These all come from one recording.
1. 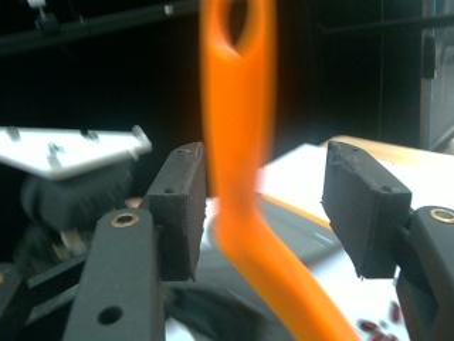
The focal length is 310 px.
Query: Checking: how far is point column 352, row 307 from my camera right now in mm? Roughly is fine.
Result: roughly 293 millimetres
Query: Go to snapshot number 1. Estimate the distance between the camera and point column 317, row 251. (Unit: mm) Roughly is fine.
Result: roughly 363 millimetres
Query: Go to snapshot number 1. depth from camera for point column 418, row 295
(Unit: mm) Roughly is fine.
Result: roughly 63 millimetres
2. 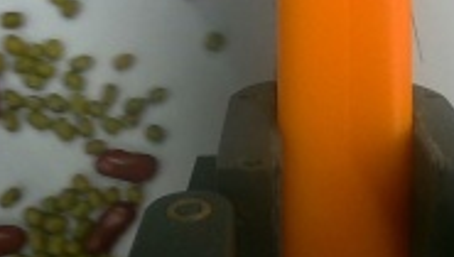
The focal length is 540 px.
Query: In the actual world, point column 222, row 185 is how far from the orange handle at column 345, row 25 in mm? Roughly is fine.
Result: roughly 26 millimetres
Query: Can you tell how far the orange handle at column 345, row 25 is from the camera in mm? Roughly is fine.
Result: roughly 69 millimetres
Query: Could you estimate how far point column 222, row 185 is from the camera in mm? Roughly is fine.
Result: roughly 65 millimetres
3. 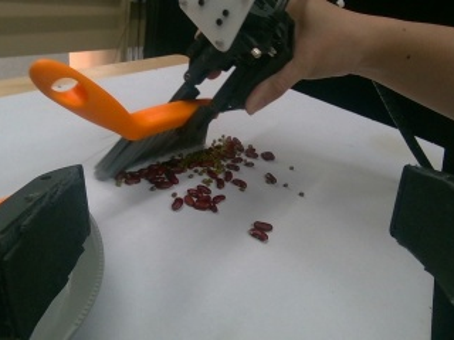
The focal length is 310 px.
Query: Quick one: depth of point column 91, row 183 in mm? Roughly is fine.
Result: roughly 279 millimetres
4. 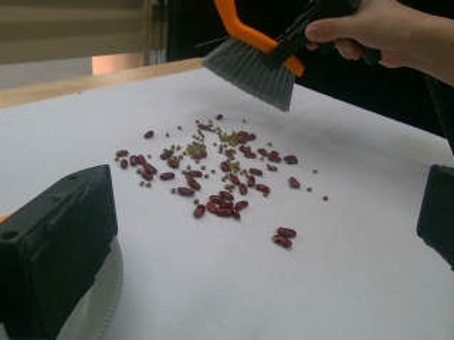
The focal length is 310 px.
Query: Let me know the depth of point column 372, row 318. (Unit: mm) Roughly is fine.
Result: roughly 216 millimetres
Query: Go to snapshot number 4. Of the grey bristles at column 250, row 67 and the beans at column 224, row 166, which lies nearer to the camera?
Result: the beans
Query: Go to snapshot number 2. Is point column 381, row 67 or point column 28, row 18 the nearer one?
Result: point column 381, row 67
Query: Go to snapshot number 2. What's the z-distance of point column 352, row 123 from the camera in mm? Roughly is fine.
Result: roughly 69 millimetres
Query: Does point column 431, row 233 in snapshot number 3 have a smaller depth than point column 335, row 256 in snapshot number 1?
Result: yes
